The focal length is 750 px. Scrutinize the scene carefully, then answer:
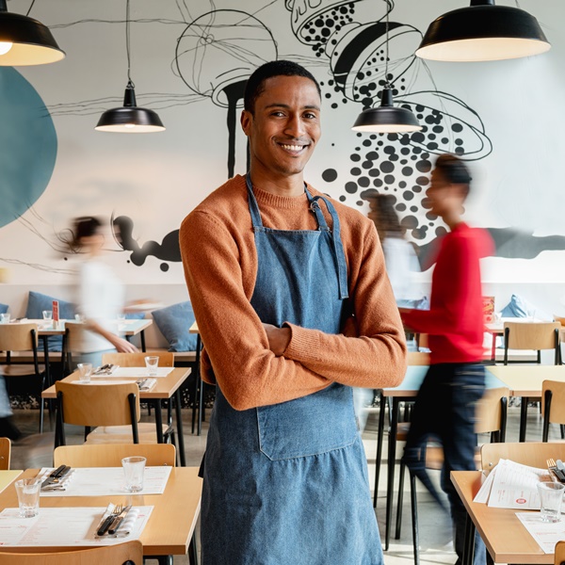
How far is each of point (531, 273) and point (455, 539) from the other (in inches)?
180

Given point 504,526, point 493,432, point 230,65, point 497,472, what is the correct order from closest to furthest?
point 504,526 < point 497,472 < point 493,432 < point 230,65

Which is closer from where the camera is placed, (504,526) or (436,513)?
(504,526)

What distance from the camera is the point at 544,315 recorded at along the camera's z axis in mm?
7133

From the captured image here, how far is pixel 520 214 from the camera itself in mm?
7199

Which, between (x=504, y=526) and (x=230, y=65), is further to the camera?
(x=230, y=65)

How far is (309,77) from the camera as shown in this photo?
1596 millimetres

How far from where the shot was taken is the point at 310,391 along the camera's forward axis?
59.5 inches

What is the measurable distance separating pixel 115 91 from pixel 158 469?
17.8 ft

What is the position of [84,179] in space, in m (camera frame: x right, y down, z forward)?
(-1.91, -0.99, 7.20)

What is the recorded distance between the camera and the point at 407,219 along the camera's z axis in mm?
7309

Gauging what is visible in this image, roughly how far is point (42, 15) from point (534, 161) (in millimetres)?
4919

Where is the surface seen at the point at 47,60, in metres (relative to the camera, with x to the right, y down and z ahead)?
(-1.06, -1.01, 3.38)

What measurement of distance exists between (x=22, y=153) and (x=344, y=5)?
3388mm

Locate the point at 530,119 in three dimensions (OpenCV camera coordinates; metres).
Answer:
(2.39, -1.57, 7.19)

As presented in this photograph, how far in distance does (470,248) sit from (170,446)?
1495 mm

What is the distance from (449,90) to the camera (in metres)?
7.16

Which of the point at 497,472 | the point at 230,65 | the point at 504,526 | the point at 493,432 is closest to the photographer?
the point at 504,526

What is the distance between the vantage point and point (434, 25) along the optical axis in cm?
285

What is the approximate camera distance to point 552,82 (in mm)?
7172

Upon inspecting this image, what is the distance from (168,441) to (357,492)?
2.90m

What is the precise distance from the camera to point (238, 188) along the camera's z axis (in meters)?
1.59

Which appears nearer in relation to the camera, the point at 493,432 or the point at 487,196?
the point at 493,432
